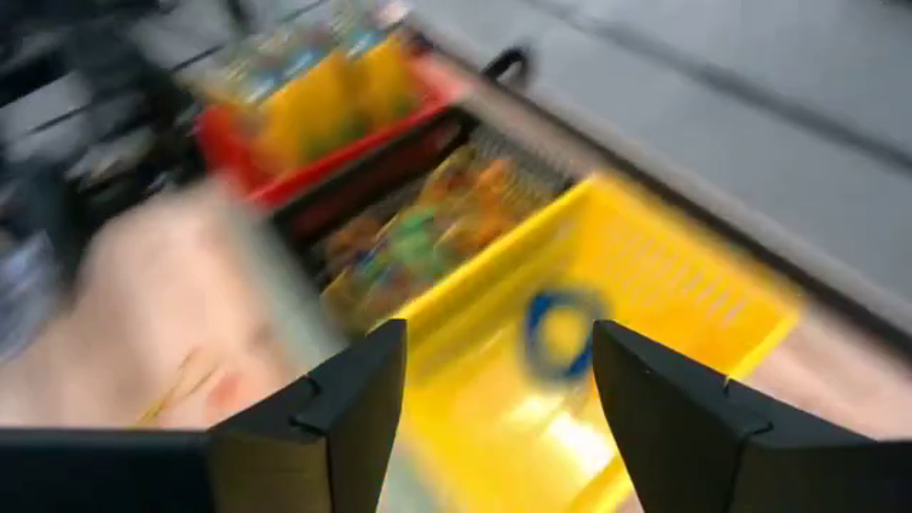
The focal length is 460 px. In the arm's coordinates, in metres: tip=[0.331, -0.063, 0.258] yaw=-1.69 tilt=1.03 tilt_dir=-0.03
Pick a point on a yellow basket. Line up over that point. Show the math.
Yellow basket: pixel (508, 435)
Spot straight below the gripper: (521, 476)
Gap right in the picture: about -0.005 m
Gap up in the picture: about 0.019 m
Picture right, in the arm's axes = (cos(yaw), sin(yaw)) = (cos(-1.69), sin(-1.69)) = (-0.119, -0.993)
Picture up, in the arm's axes = (-sin(yaw), cos(yaw)) = (0.993, -0.119)
Move = gap right * picture right + gap up * picture up = -0.005 * (-0.119, -0.993) + 0.019 * (0.993, -0.119) = (0.019, 0.003) m
Target = tip + move = (0.331, -0.063) + (0.019, 0.003) = (0.350, -0.060) m
Length of the move = sqrt(0.019^2 + 0.003^2) = 0.019 m
Already lined up (within 0.02 m)? 0.019 < 0.02, so yes
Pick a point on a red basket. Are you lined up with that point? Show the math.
Red basket: pixel (225, 147)
Spot straight below the gripper: (521, 476)
Gap right in the picture: about -0.181 m
Gap up in the picture: about 0.196 m
Picture right, in the arm's axes = (cos(yaw), sin(yaw)) = (cos(-1.69), sin(-1.69)) = (-0.119, -0.993)
Picture up, in the arm's axes = (-sin(yaw), cos(yaw)) = (0.993, -0.119)
Move = gap right * picture right + gap up * picture up = -0.181 * (-0.119, -0.993) + 0.196 * (0.993, -0.119) = (0.216, 0.156) m
Target = tip + move = (0.331, -0.063) + (0.216, 0.156) = (0.547, 0.093) m
Length of the move = sqrt(0.216^2 + 0.156^2) = 0.266 m
Lined up (within 0.02 m)? 0.266 >= 0.02, so no
